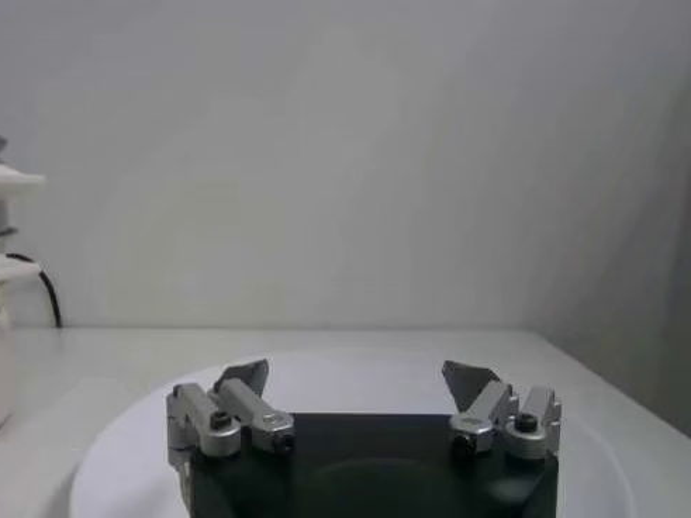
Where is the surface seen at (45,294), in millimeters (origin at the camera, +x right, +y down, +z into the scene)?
(-403, 48, 606)

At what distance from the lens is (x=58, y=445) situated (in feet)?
1.07

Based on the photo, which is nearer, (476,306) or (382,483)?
(382,483)

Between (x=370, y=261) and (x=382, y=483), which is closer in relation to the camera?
(x=382, y=483)

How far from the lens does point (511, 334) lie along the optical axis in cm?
61.1

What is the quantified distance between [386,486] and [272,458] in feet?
0.12

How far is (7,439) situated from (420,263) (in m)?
0.46

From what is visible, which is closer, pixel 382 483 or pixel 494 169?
pixel 382 483

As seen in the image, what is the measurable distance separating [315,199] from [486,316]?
0.903 feet

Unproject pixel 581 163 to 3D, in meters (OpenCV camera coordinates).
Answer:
(0.300, -0.121, 0.590)

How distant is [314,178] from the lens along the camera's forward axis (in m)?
0.59

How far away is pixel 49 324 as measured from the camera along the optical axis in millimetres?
612

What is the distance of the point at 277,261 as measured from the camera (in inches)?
23.85

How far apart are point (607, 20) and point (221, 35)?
0.47 m

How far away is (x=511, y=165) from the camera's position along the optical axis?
1.931ft

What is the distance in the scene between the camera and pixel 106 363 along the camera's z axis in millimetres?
486

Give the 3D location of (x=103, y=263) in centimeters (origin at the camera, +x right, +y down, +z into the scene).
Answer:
(-32.2, 0.7, 60.4)

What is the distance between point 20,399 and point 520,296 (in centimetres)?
56.9

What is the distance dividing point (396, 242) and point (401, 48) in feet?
0.78

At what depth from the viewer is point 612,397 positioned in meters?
0.42

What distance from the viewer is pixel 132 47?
568 mm
